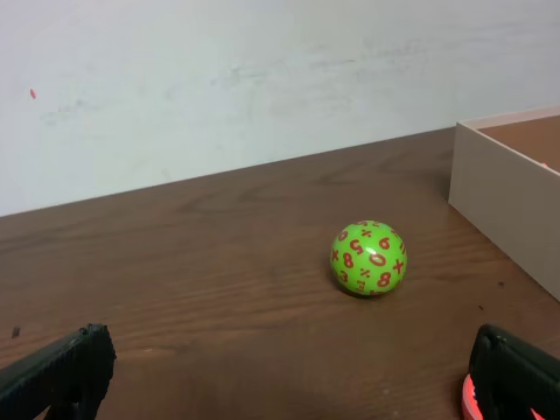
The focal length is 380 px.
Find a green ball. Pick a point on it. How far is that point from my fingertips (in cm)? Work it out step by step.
Where the fingertips would meet: at (281, 344), depth ≈ 9.5 cm
Green ball: at (369, 250), depth ≈ 30.9 cm
Ahead = object depth - fingertip depth = 30.9 - 9.5 = 21.4 cm
Right of the fingertips ≈ 6.9 cm
Down from the fingertips ≈ -0.2 cm
Distance = √(ahead² + right² + down²) = √(21.4² + 6.9² + (-0.2)²) = 22.5 cm
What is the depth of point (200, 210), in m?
0.519
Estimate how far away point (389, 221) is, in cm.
44.2
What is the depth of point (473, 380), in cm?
9.5
